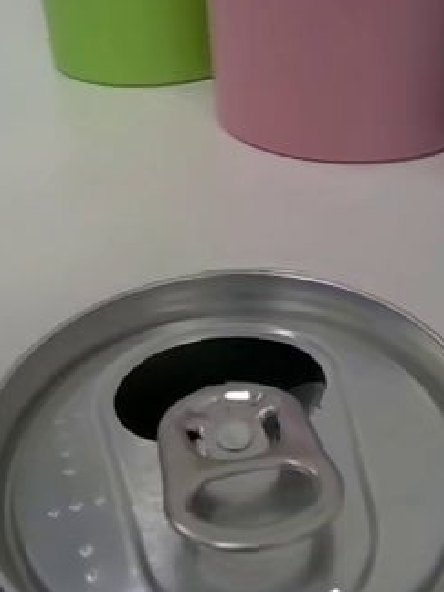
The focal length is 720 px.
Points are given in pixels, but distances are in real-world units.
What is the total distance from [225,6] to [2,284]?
171 mm

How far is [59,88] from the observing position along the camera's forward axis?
45.3cm

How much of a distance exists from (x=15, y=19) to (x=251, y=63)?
341 mm

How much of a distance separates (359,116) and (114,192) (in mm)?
119

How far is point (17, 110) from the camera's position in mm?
427

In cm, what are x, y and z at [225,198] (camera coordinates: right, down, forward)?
(0.2, -4.4, 32.6)

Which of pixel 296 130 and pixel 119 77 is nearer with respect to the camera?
pixel 296 130

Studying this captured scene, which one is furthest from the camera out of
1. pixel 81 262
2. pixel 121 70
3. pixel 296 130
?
pixel 121 70

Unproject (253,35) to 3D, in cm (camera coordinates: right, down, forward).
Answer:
(1.5, -12.2, 33.3)

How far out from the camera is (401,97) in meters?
0.328

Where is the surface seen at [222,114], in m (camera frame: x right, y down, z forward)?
(0.000, -0.098, 0.383)

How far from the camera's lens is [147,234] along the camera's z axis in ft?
0.995

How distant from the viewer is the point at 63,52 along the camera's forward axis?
1.492 ft

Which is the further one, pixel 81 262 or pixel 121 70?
pixel 121 70

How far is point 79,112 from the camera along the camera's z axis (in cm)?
41.9

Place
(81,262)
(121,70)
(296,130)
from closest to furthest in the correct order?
(81,262) → (296,130) → (121,70)

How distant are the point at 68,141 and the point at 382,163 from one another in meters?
0.166

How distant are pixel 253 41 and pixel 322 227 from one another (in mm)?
101

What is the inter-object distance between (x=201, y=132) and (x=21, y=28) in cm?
27.7

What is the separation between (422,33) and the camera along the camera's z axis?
313 millimetres

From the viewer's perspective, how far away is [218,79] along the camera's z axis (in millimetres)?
377

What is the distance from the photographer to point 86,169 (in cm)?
35.6
